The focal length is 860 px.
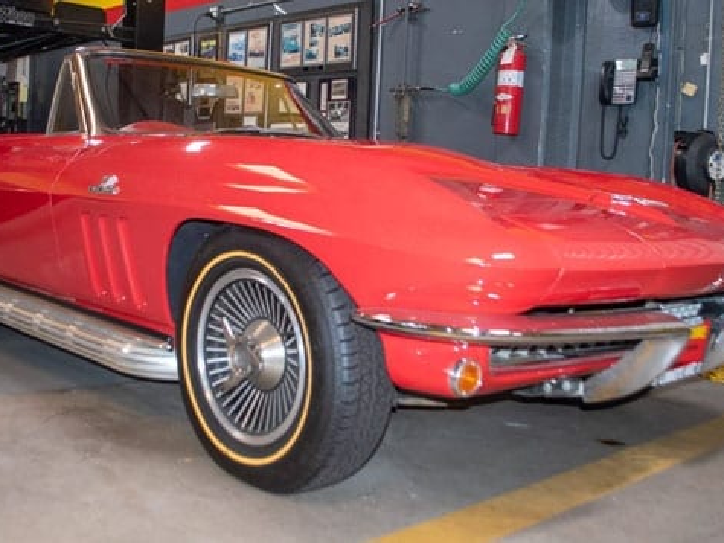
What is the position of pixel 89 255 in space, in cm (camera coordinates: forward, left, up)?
(317, 102, 6)

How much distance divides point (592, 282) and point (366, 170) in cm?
66

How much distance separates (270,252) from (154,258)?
63 cm

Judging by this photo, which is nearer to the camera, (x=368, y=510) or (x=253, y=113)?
(x=368, y=510)

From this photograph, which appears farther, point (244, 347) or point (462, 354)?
point (244, 347)

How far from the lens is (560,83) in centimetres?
564

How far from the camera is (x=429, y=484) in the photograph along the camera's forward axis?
8.95 ft

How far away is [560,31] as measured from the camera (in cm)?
563

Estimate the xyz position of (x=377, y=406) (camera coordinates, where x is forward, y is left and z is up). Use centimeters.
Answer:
(235, -4, -37)

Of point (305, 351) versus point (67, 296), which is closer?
point (305, 351)

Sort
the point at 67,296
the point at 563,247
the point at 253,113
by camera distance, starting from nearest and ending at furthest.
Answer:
the point at 563,247 → the point at 67,296 → the point at 253,113

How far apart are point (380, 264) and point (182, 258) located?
0.95 meters

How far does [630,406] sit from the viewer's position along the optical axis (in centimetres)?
389

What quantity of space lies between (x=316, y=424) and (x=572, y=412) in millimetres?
1738

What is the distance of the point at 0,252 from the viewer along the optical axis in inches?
151

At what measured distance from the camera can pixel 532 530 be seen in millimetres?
2385

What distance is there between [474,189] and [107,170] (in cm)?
141

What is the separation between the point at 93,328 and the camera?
3101 mm

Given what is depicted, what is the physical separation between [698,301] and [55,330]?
7.55ft

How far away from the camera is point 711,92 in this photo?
4.97 meters

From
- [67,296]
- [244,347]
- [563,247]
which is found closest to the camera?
[563,247]

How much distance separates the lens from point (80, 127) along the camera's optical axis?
3.53 m

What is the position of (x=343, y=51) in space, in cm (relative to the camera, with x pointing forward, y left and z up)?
(714, 15, 183)
